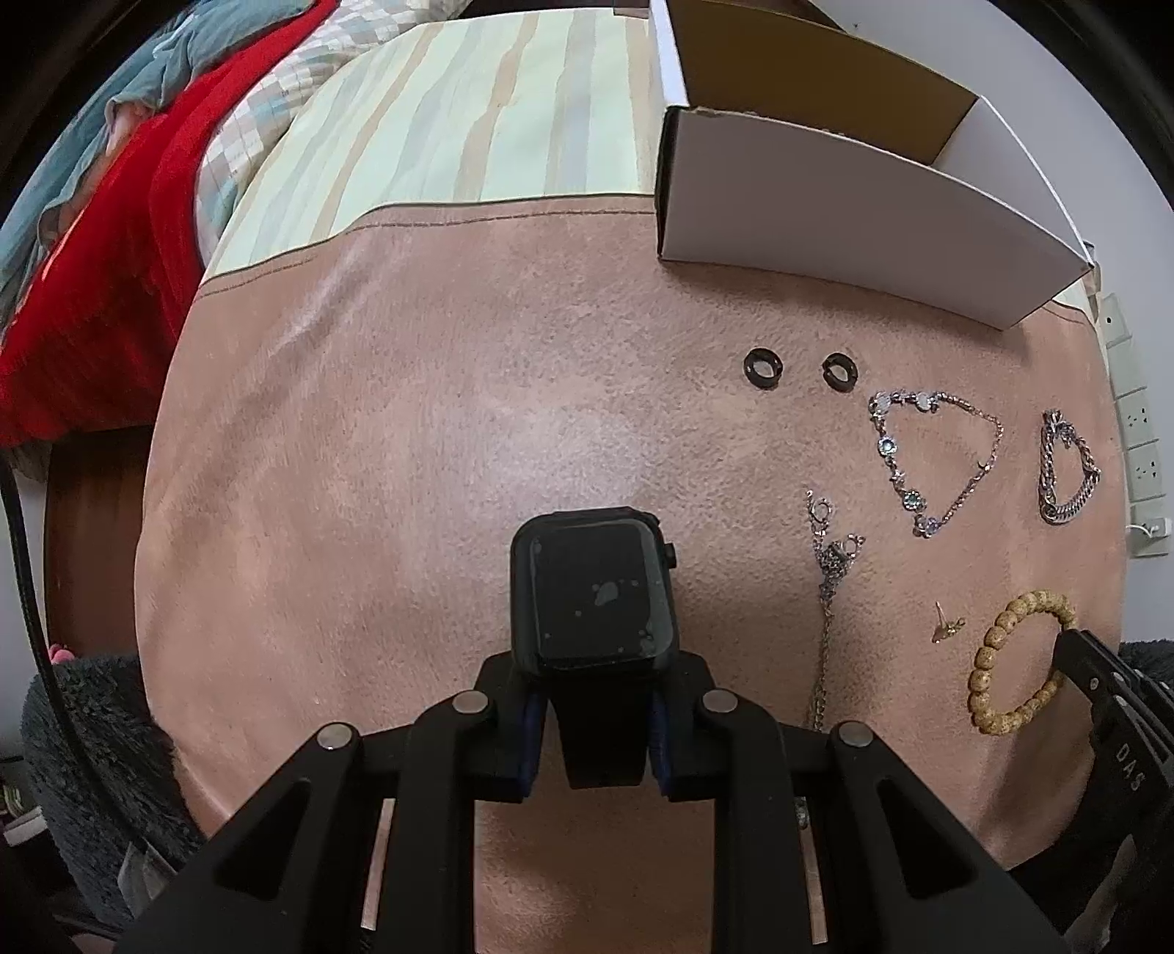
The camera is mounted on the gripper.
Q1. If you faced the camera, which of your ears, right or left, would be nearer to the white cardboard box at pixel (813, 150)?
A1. left

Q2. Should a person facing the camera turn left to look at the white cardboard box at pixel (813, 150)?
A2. yes

